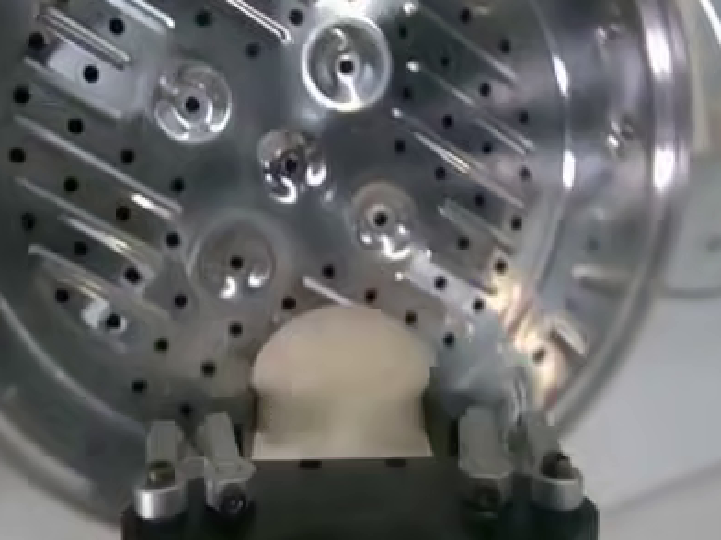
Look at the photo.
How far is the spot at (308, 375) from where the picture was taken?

approx. 23.1 cm

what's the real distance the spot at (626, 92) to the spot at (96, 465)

approx. 26.5 cm

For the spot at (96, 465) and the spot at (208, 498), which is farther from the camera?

the spot at (96, 465)

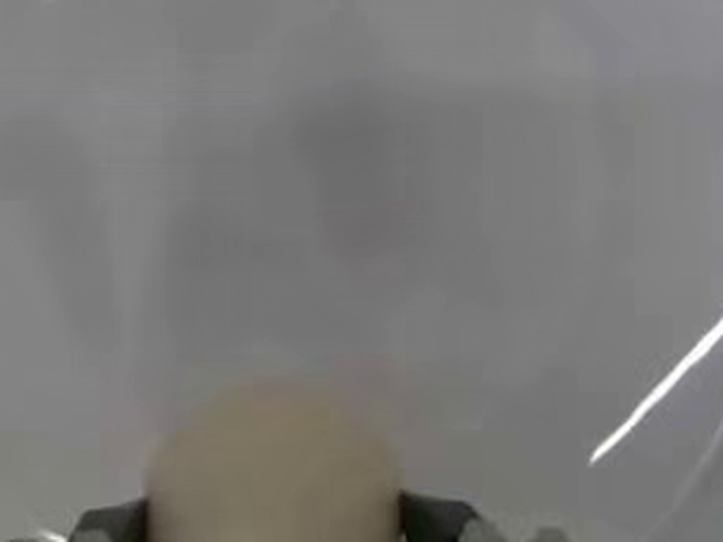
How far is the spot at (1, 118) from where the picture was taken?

approx. 23.6 cm

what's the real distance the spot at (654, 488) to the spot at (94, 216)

approx. 20.1 cm

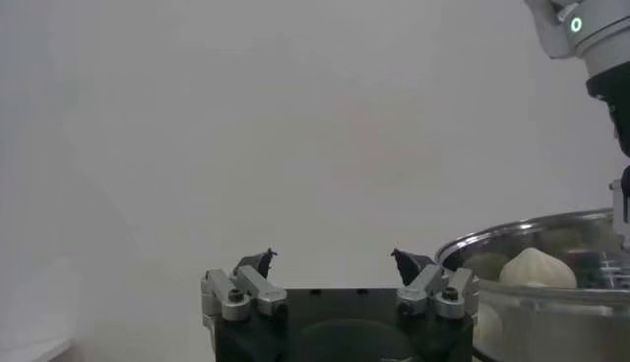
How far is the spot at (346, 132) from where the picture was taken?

approx. 64.5 cm

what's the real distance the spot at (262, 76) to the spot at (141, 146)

approx. 27.1 cm

